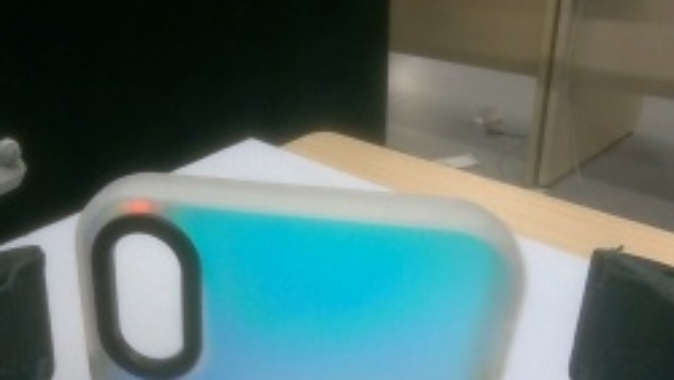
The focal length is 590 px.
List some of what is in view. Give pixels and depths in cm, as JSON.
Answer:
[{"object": "phone case", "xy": [297, 375], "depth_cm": 8.2}]

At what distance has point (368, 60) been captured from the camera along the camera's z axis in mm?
1451

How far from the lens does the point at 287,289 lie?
7.7 centimetres

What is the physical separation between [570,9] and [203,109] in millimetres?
957

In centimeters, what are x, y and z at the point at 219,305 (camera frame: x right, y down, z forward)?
(-1.6, 1.6, 7.8)

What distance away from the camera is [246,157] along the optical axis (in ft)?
1.876

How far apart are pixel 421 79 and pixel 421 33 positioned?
872 mm

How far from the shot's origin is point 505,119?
2291 mm

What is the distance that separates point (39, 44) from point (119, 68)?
186mm

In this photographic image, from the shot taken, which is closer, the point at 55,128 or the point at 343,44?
the point at 55,128

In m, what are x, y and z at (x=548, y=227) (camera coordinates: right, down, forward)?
(0.159, 0.030, 0.470)

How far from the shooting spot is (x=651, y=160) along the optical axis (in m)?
1.961

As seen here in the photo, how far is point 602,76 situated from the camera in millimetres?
1624

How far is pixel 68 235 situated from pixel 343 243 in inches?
17.33

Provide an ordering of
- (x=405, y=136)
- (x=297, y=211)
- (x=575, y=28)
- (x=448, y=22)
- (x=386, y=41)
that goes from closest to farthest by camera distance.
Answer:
(x=297, y=211), (x=386, y=41), (x=575, y=28), (x=448, y=22), (x=405, y=136)

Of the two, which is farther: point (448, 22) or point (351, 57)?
point (448, 22)

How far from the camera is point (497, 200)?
1.672 feet

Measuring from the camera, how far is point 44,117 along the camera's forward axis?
1083mm
